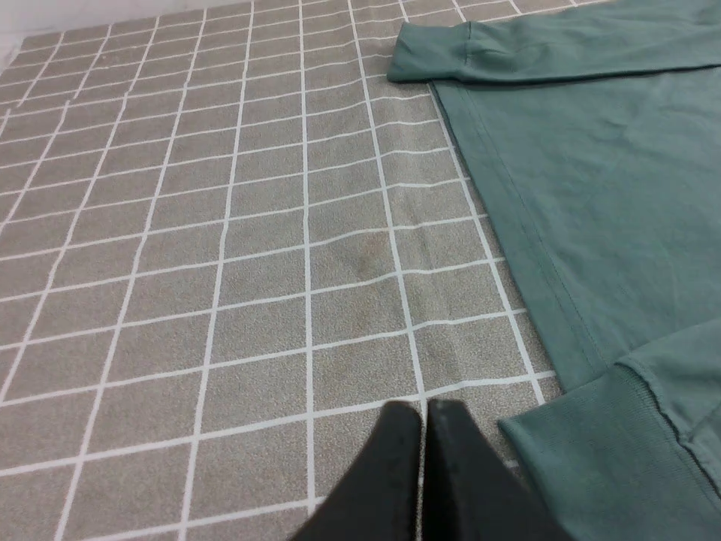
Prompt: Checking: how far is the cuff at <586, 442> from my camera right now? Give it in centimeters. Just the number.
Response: 25.2

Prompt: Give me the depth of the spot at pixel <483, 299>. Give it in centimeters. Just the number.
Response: 32.5

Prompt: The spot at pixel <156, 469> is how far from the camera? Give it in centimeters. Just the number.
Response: 28.2

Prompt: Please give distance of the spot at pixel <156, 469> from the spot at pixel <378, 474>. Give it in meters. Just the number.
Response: 0.218

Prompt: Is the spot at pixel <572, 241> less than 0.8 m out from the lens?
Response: Yes.

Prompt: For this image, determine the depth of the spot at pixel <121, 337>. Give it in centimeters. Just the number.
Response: 34.9

